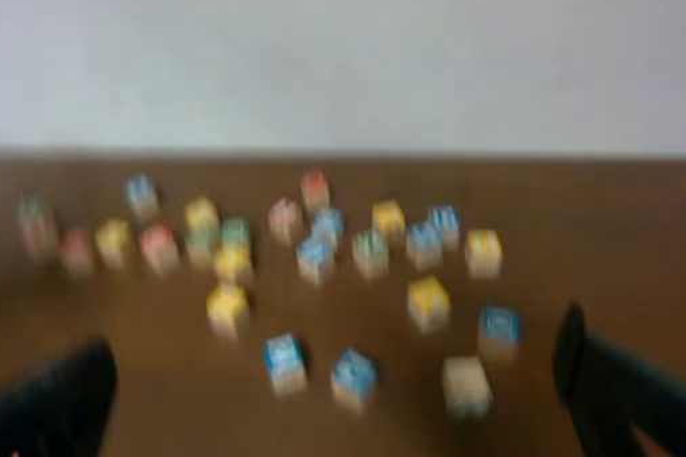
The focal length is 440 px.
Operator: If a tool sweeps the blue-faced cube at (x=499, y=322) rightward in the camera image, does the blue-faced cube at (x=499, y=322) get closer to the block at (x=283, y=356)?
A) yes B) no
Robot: B
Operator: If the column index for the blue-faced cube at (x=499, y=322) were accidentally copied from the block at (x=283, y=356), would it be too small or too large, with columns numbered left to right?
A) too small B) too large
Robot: A
